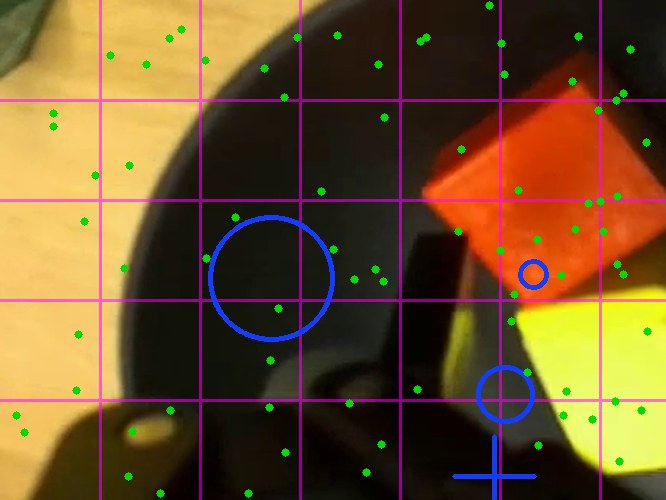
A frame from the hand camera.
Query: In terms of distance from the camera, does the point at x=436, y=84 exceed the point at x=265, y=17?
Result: No.
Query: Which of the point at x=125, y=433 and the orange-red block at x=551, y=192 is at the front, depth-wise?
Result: The point at x=125, y=433.
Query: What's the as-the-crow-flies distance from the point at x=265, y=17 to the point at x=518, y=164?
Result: 2.7 inches.
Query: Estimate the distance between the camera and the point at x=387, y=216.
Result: 7.7 inches.
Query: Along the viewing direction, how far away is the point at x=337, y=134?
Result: 6.8 inches.
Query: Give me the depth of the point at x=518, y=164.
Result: 6.6 inches.
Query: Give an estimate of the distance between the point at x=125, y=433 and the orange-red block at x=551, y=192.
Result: 3.2 inches.
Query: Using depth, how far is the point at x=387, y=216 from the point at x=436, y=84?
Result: 1.2 inches.
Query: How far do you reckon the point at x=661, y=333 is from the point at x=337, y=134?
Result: 2.3 inches.
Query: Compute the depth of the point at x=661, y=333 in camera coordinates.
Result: 6.7 inches.
